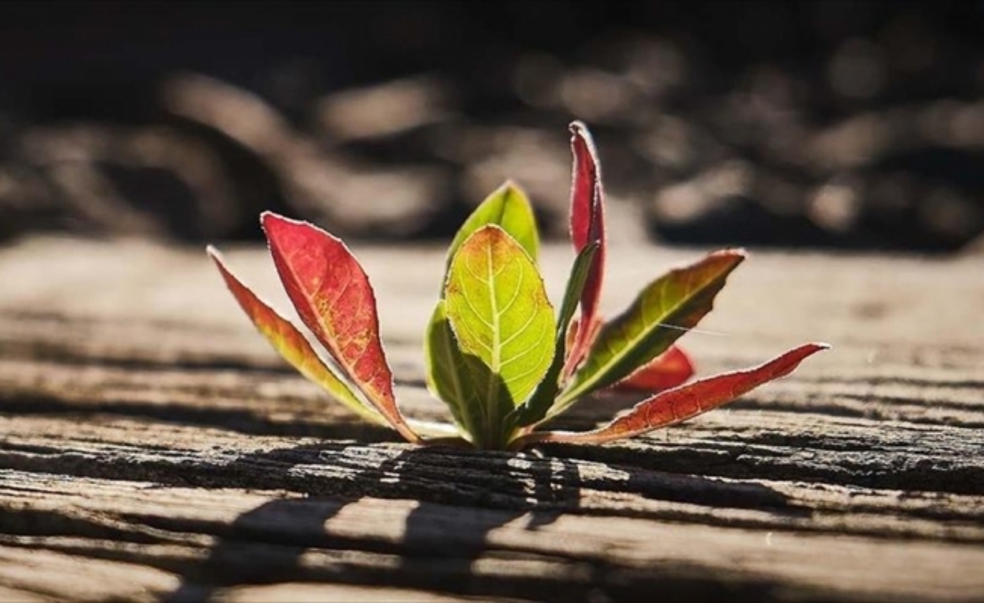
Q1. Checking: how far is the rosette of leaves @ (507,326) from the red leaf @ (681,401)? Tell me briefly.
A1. Roughly 26 millimeters in a straight line.

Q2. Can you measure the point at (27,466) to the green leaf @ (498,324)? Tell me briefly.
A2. That's roughly 70 millimeters.

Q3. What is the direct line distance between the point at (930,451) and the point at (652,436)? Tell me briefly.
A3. Approximately 38 millimeters.

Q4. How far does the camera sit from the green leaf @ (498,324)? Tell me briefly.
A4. The depth is 248 millimeters.

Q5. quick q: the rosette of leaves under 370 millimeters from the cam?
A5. yes

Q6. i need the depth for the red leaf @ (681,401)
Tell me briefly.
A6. Roughly 251 millimeters.

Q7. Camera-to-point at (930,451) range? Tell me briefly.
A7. Looks like 253 millimeters.

